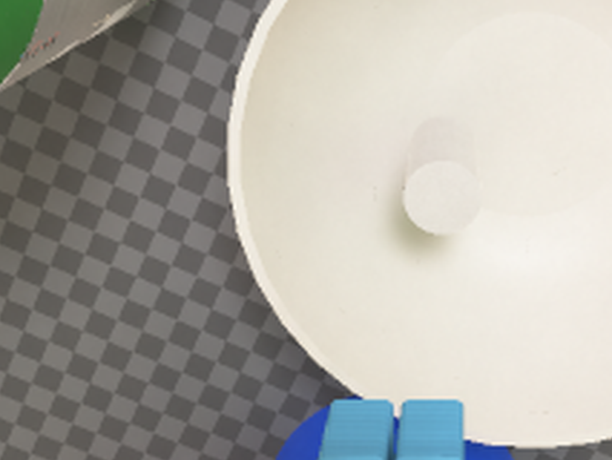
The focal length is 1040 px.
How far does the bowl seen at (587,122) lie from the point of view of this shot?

0.301m.

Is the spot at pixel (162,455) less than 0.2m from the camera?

No.

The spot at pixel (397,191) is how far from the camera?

0.313m.

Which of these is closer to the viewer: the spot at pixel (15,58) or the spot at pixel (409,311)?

The spot at pixel (15,58).

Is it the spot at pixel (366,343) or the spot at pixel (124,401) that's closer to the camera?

The spot at pixel (366,343).

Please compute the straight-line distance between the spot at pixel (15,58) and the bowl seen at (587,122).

0.174m.

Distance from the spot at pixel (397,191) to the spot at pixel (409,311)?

0.036m.

